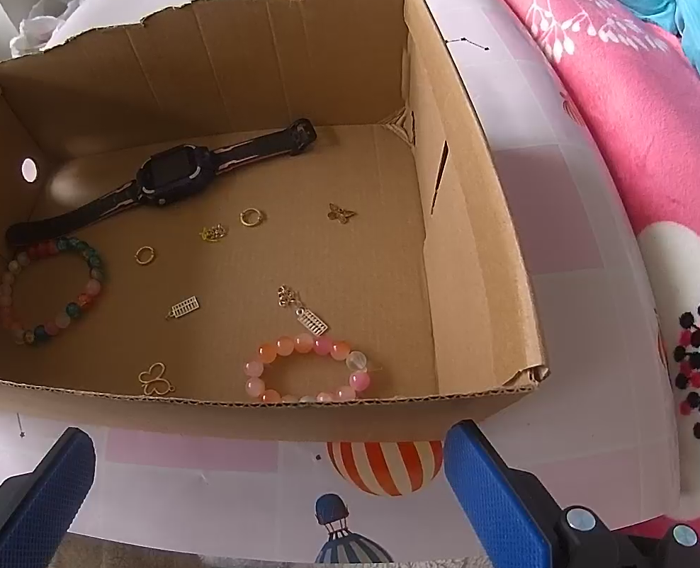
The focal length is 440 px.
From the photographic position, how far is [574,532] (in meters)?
0.066

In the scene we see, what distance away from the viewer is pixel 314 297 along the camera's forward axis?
22.5 cm

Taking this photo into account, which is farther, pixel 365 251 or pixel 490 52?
pixel 490 52

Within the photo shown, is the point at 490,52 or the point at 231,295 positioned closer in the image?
the point at 231,295

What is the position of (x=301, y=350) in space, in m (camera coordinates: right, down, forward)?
(-0.023, 0.032, 0.207)

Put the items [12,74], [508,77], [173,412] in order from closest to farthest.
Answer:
[173,412]
[12,74]
[508,77]

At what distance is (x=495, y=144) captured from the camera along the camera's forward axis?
0.276 m

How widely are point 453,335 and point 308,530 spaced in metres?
0.107

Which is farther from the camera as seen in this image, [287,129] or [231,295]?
[287,129]

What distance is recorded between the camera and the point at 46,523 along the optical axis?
0.066 m

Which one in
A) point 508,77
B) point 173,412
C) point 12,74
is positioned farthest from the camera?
point 508,77

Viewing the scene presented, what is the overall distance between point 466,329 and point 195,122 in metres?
0.226

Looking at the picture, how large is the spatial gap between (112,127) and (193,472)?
24.0 cm

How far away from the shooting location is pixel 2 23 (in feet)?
3.250

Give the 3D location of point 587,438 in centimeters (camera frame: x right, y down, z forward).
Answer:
(12.6, 7.5, 19.0)

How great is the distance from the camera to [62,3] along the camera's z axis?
115.0 cm

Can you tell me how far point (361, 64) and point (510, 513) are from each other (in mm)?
243

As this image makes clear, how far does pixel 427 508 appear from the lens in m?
0.178

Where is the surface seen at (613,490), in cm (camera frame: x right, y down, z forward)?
(14.3, 10.1, 17.7)

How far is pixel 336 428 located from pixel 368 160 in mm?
181

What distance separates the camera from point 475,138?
13.3 cm

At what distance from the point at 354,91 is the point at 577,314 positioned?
0.188m

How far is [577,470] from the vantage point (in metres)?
0.183
